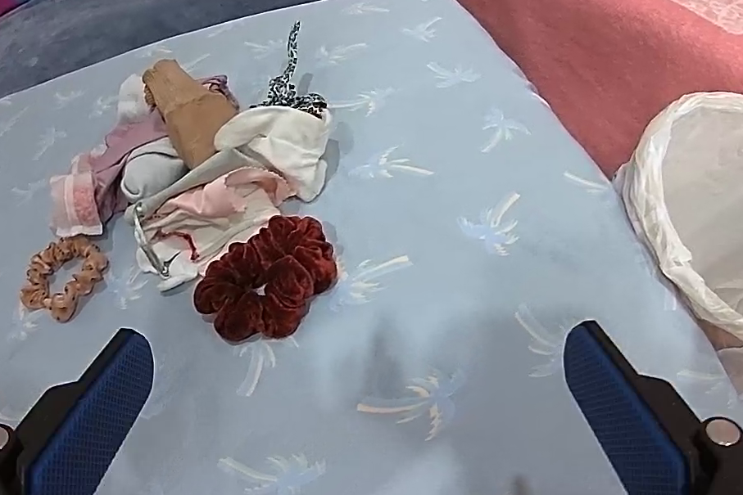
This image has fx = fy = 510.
<question>A person facing the same way as the camera: which side of the dark red velvet scrunchie near 268,278 is the small peach scrunchie near 63,278 on for them, left or right?
A: left
B: right</question>
<answer>A</answer>
<question>Turning the image 90 degrees clockwise, in which half would the small peach scrunchie near 63,278 land, top or bottom?
A: bottom
B: top</question>
<answer>B</answer>
